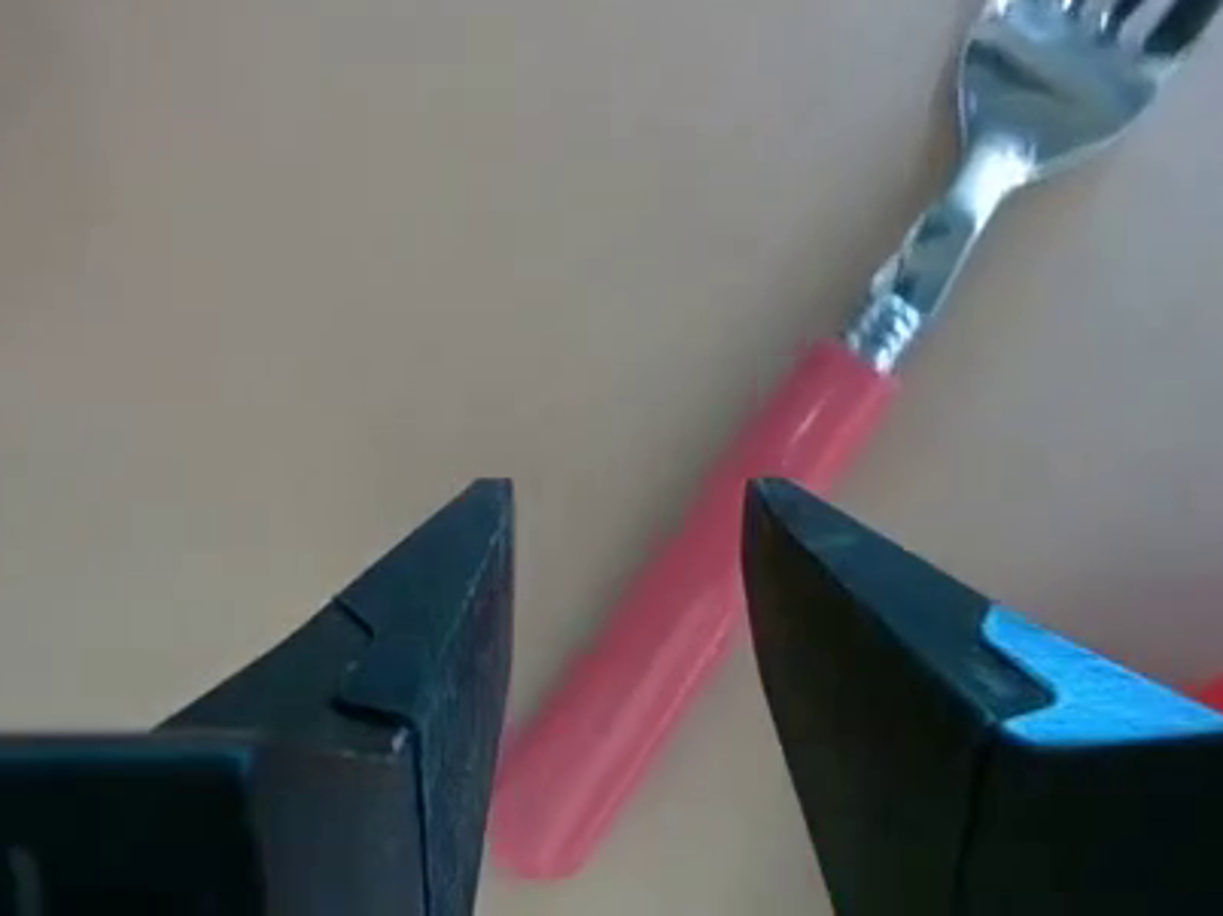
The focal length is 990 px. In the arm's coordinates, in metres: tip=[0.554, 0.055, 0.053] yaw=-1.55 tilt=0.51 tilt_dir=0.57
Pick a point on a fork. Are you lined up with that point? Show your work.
Fork: pixel (798, 442)
Spot straight below the gripper: (706, 509)
Gap right in the picture: about 0.014 m
Gap up in the picture: about 0.010 m
Picture right, in the arm's axes = (cos(yaw), sin(yaw)) = (cos(-1.55), sin(-1.55)) = (0.021, -1.000)
Picture up, in the arm's axes = (-sin(yaw), cos(yaw)) = (1.000, 0.021)
Move = gap right * picture right + gap up * picture up = 0.014 * (0.021, -1.000) + 0.010 * (1.000, 0.021) = (0.010, -0.014) m
Target = tip + move = (0.554, 0.055) + (0.010, -0.014) = (0.564, 0.041) m
Distance to move = sqrt(0.010^2 + (-0.014)^2) = 0.017 m
Lined up (within 0.02 m)? 0.017 < 0.02, so yes
